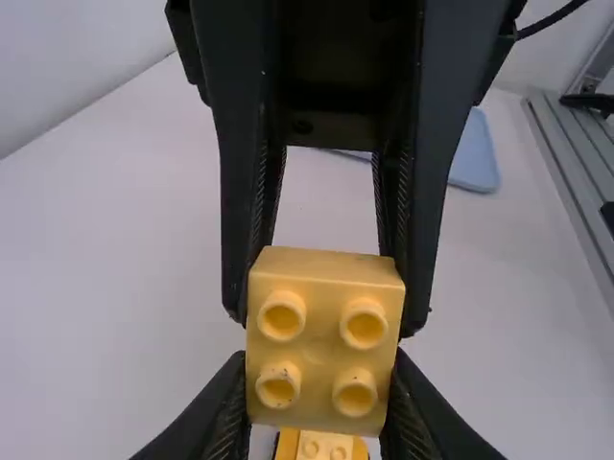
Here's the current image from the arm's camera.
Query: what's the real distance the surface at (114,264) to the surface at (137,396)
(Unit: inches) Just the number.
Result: 5.0
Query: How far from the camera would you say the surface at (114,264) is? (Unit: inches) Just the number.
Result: 13.1
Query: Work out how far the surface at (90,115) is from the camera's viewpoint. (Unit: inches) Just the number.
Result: 19.4
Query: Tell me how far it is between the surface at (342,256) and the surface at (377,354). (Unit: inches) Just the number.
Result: 0.9
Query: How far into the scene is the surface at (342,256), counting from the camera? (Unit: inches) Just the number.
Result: 3.4
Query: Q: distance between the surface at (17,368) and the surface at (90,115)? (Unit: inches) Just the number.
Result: 14.0
